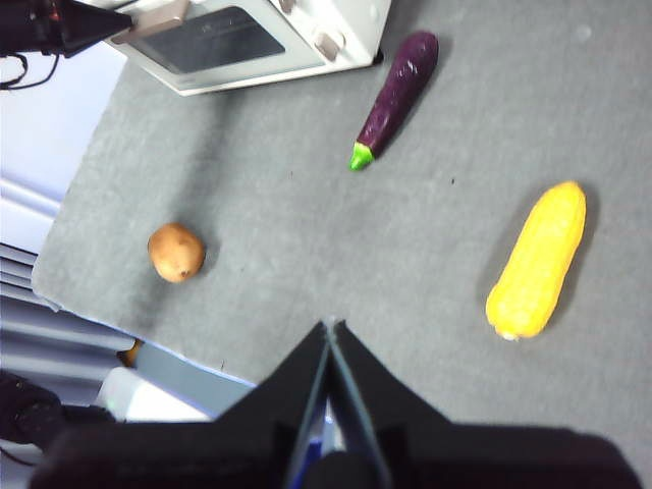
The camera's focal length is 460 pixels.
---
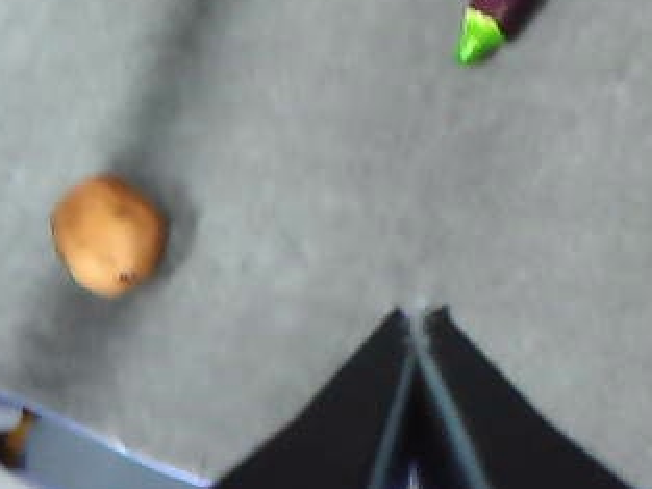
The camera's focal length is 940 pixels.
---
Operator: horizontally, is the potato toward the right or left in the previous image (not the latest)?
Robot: left
